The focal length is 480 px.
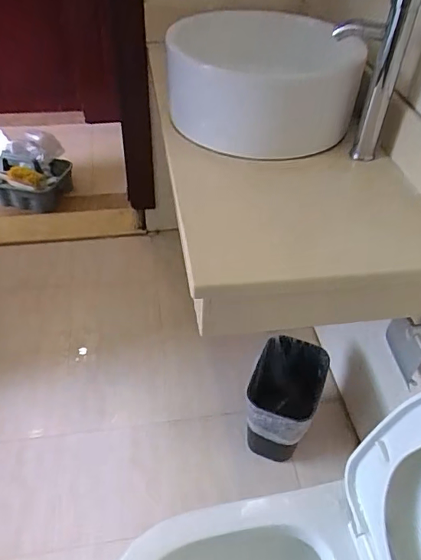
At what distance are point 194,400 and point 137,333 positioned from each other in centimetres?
34.7

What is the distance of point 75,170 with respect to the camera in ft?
7.497

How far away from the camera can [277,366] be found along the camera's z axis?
1.220 m

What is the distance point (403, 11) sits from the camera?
0.851 metres

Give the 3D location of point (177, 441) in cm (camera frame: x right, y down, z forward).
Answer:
(-8.9, 44.1, 127.2)

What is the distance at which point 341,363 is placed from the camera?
4.489ft

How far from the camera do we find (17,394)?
1376mm

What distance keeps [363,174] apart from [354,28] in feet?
0.863

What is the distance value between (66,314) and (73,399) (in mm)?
334

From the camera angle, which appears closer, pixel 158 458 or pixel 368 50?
pixel 368 50

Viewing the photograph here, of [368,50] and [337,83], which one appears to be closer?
[368,50]

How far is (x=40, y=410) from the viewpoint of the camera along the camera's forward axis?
134.4cm

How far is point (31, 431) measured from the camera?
1.288 meters

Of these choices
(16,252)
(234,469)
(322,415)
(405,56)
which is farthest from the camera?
(16,252)

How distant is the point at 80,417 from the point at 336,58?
1.093 metres

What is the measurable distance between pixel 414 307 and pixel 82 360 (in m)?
1.030

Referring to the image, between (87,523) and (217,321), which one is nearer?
(217,321)

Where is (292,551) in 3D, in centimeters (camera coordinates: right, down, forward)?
(14.4, 47.7, 80.3)

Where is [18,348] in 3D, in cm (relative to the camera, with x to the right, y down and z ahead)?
(-60.1, 21.6, 149.4)

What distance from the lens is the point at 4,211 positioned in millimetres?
1943

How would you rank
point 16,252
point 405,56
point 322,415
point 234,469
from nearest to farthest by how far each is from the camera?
point 405,56
point 234,469
point 322,415
point 16,252

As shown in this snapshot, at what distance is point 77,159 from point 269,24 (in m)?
1.400

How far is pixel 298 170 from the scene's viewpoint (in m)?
1.003
